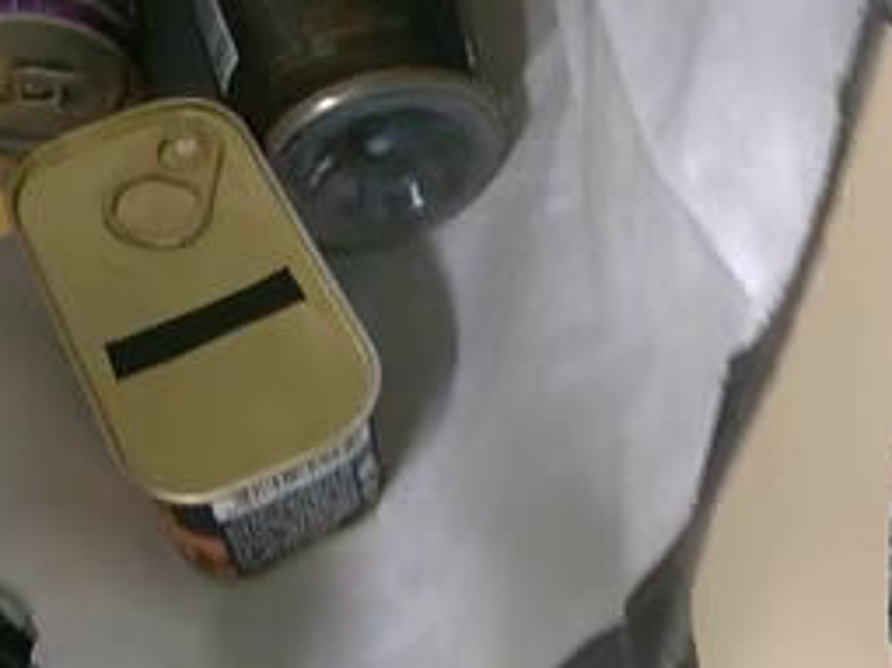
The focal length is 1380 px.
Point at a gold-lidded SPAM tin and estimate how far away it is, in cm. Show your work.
Pixel: (222, 354)
Edges: (106, 125), (314, 541)
Apparent size = √((314 − 106)² + (541 − 125)²) = 465 px
Actual size ≈ 10.5 cm
Distance from the camera = focal length × actual size ÷ apparent size = 1380 × 10.5 ÷ 465 = 31.2 cm
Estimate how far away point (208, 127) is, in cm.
31.2
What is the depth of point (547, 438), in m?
0.319
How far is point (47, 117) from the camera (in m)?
0.337
